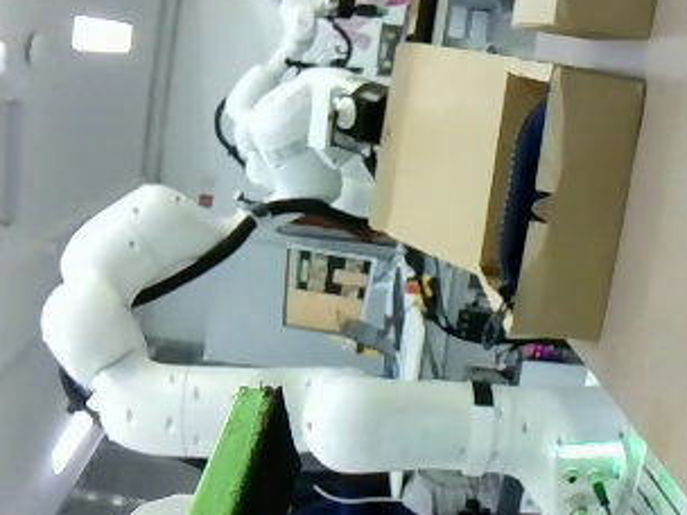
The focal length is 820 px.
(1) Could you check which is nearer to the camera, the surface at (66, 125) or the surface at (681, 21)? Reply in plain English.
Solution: The surface at (681, 21) is closer to the camera.
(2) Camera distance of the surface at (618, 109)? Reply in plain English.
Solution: Its depth is about 25.9 inches.
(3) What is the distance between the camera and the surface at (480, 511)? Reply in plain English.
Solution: Around 126.8 inches.
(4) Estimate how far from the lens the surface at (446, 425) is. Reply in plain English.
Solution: The depth is 37.0 inches.
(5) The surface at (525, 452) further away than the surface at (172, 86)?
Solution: no
